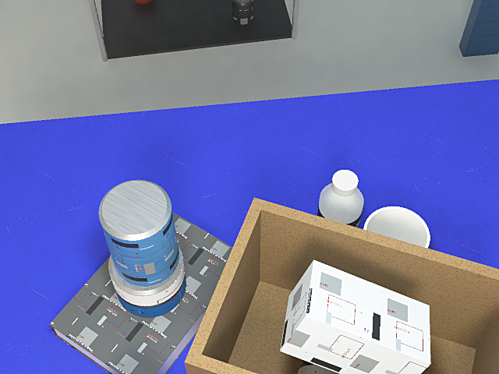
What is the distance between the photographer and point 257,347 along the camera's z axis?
2.865 feet

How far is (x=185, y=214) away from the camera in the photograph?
38.77 inches

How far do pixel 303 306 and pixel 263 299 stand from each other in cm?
23.8

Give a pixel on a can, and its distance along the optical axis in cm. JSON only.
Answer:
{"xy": [140, 232], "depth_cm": 72.0}

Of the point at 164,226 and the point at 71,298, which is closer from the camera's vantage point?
the point at 164,226

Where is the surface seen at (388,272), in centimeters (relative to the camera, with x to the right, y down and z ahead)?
(15.3, 9.4, 79.9)

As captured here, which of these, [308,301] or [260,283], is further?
[260,283]

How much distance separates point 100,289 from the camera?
0.884 metres

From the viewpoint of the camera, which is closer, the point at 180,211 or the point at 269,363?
the point at 269,363

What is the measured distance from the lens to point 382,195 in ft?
3.285

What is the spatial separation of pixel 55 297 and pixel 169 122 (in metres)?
0.312

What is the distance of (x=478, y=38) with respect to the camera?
2.197m

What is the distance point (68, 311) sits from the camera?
34.17 inches

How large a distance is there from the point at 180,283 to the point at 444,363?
0.328 m

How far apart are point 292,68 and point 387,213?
4.694 ft

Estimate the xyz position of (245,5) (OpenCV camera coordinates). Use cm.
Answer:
(-1.1, -56.6, 226.2)

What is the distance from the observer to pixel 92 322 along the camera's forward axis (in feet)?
2.821

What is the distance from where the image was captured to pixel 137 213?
733mm
